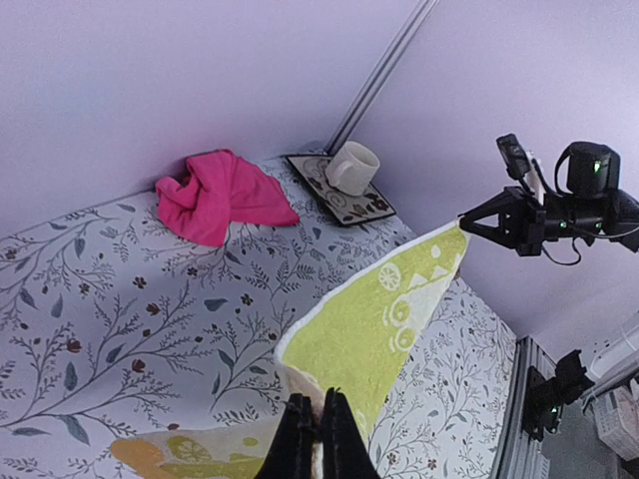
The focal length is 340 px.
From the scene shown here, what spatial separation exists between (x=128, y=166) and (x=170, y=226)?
0.104 meters

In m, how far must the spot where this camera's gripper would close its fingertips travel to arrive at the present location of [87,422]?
0.292

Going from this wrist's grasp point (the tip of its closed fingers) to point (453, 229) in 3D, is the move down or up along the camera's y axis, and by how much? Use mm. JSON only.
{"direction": "up", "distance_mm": 59}

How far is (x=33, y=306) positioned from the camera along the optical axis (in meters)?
0.278

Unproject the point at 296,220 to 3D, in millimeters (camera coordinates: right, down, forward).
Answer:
(-35, -25, 596)

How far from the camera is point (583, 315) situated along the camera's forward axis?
0.658m

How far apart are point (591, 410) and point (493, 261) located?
1.886ft

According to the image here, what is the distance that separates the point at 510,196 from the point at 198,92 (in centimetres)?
43.4

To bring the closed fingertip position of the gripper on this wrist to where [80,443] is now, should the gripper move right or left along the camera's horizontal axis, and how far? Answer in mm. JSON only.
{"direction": "left", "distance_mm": 219}

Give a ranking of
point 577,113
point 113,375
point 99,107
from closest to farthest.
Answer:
1. point 113,375
2. point 99,107
3. point 577,113

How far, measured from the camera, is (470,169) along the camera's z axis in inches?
28.59

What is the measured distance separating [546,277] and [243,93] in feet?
2.527

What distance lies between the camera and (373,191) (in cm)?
80.9

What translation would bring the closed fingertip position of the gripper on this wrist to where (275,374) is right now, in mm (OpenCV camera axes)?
(-50, 117, 290)

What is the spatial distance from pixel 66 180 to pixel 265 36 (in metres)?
0.329

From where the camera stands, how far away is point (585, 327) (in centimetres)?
66.0

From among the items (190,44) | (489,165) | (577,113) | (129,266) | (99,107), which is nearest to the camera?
(99,107)

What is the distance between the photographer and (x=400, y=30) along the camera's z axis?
0.675 metres

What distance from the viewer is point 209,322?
389mm

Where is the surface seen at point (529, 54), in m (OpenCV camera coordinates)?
(0.457, -0.386, 0.561)

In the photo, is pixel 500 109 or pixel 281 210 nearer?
pixel 281 210

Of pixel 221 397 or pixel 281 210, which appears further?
pixel 281 210

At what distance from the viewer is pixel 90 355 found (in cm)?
28.5

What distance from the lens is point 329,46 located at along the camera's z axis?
554 millimetres

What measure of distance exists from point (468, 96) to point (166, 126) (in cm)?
62.6

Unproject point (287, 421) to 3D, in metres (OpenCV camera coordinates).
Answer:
(-0.007, 0.046, 0.075)
